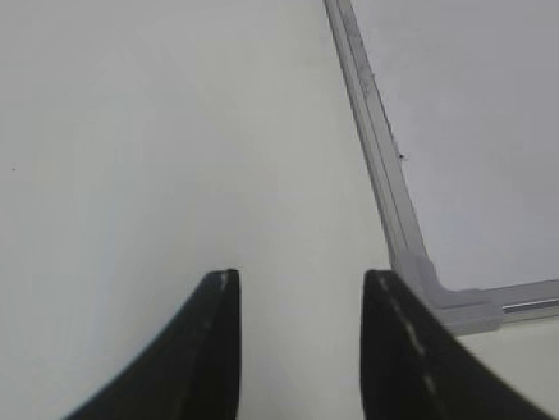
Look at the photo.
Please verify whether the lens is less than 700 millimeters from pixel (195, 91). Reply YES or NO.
YES
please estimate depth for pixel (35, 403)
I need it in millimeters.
352 millimeters
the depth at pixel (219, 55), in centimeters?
48.7 centimeters
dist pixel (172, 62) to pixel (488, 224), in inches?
10.5 inches
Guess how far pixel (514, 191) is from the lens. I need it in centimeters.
39.0 centimeters
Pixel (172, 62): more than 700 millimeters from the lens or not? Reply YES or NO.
NO
